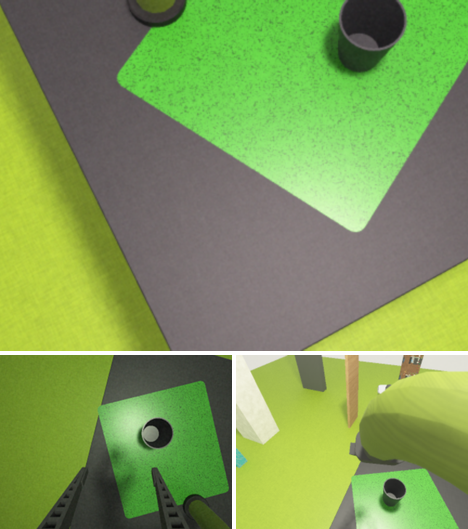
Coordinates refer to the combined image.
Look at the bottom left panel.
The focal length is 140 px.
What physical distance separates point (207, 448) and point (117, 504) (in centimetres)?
39.0

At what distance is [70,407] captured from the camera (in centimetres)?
137.3

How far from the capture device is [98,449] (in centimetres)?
50.4

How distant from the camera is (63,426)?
1.386 meters

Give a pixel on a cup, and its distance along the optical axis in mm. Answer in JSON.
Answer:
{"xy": [157, 432], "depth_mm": 481}

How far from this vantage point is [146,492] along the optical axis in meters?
0.497

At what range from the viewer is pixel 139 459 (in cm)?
49.4

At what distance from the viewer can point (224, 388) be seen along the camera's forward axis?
458mm

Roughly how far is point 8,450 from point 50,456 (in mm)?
394

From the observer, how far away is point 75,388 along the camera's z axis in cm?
136.1

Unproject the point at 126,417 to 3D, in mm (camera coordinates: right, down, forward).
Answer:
(39, -88, 491)

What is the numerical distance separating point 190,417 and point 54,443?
4.145 feet

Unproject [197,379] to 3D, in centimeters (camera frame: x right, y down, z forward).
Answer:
(29.8, -22.7, 46.5)

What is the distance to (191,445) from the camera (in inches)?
18.76
